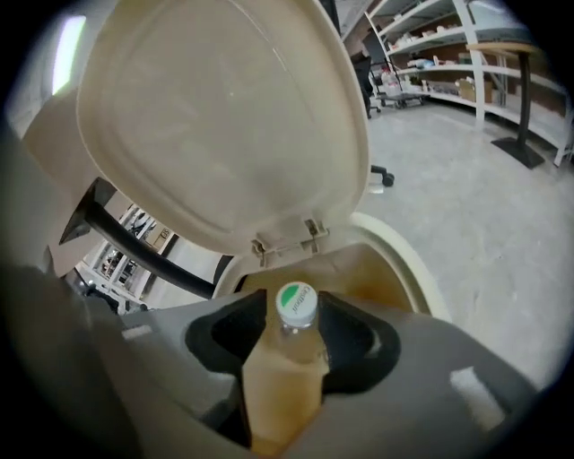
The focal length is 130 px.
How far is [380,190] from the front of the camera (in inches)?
24.99

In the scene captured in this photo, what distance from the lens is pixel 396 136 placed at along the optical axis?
849 millimetres

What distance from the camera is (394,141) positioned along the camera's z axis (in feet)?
2.72

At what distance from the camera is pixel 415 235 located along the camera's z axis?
416 millimetres

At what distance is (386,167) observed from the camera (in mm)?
711

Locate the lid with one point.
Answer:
(224,116)

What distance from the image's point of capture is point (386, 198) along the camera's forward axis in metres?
0.59

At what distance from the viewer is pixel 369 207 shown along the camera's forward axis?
0.62 meters

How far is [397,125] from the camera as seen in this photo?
962 millimetres

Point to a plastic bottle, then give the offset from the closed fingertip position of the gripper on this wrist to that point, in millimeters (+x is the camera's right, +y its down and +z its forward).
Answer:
(299,314), offset (11, 3, -28)
